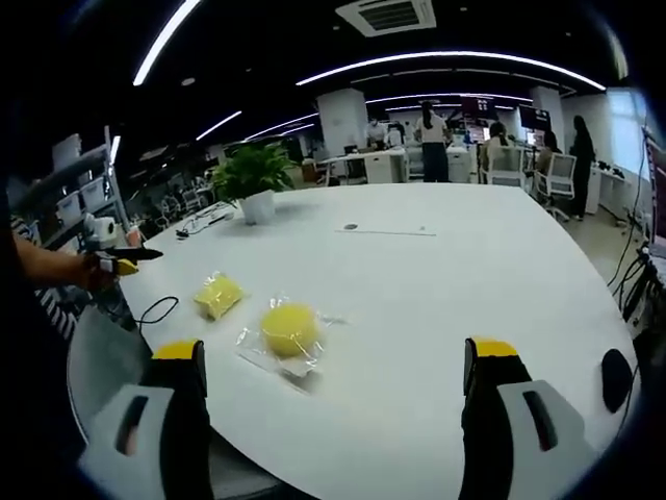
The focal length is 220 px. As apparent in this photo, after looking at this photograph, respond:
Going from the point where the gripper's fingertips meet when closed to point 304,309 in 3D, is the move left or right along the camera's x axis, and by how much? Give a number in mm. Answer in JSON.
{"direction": "left", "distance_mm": 56}

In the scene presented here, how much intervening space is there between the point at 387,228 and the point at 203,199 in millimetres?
6036

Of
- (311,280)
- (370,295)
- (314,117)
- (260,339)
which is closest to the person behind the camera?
(260,339)

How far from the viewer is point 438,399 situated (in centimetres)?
18.0

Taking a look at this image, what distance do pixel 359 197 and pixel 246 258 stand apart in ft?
1.874

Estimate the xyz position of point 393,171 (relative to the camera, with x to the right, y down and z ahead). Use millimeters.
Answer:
(865, -1102, 3028)

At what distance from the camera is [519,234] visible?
42.7cm

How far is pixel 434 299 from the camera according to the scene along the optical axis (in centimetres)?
32.5

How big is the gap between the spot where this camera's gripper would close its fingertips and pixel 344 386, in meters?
0.150

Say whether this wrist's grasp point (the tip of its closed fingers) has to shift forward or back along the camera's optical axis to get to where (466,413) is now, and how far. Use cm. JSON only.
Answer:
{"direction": "back", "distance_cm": 7.6}

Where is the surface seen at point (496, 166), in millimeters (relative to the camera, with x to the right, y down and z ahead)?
(1778, -878, 1809)

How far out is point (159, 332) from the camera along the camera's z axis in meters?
0.343

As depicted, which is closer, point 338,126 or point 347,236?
point 347,236

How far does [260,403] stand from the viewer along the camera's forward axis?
212mm

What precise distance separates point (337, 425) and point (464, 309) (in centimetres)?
24.4

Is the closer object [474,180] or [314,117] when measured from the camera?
[474,180]

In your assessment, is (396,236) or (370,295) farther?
(396,236)

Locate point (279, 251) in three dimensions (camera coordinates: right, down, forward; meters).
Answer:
(-0.156, 0.016, 0.599)

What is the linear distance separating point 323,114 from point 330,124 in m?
0.362

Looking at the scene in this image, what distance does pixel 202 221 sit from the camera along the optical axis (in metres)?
1.233

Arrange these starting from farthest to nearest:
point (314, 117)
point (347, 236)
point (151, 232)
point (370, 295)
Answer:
point (314, 117)
point (151, 232)
point (347, 236)
point (370, 295)

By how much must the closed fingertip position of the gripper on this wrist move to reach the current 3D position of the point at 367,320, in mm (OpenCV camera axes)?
(39, 58, 192)

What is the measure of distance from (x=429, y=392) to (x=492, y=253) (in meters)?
0.344

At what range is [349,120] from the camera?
15.544ft

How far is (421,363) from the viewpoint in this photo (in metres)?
0.230

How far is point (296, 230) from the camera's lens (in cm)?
72.2

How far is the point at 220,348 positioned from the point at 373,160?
312.4cm
